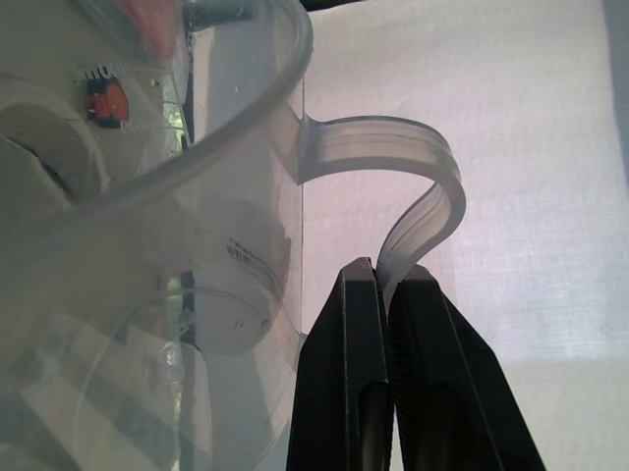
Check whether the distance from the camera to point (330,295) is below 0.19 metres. yes
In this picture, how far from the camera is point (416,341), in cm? 6.6 centimetres
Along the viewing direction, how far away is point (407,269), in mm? 79 millimetres
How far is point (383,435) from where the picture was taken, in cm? 6.4 centimetres
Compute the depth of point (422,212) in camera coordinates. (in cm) 7.9 centimetres
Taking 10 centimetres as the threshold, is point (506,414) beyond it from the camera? no
